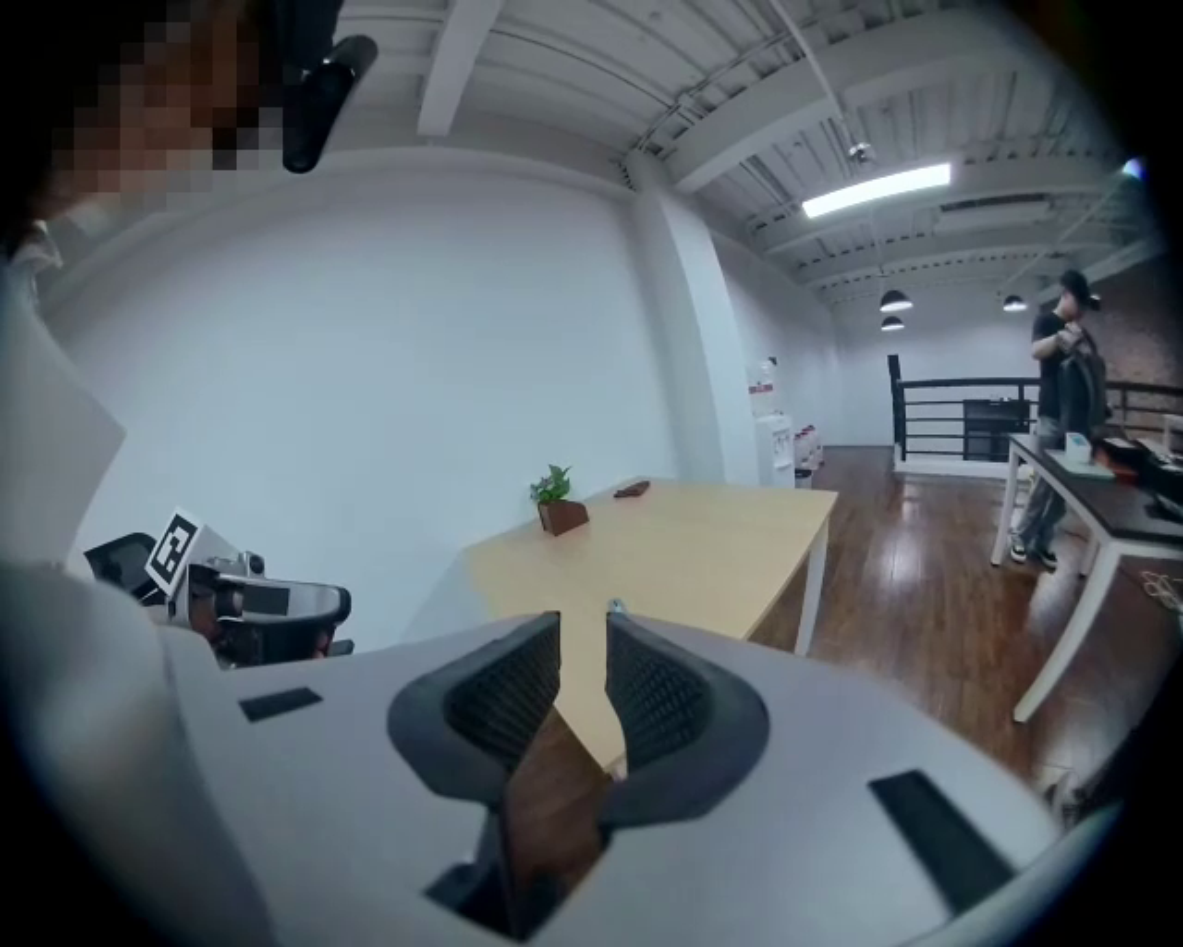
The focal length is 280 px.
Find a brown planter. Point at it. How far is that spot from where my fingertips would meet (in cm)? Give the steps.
Where the fingertips would meet: pixel (571, 605), depth ≈ 10.7 cm
Brown planter: pixel (561, 518), depth ≈ 96.3 cm
Forward = object depth − fingertip depth = 96.3 − 10.7 = 85.6 cm
Right of the fingertips ≈ -8.9 cm
Down from the fingertips ≈ 10.4 cm
Total distance = √(forward² + right² + down²) = √(85.6² + (-8.9)² + 10.4²) = 86.7 cm
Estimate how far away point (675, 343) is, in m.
1.515
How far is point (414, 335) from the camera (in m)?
0.890
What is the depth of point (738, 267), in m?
2.040
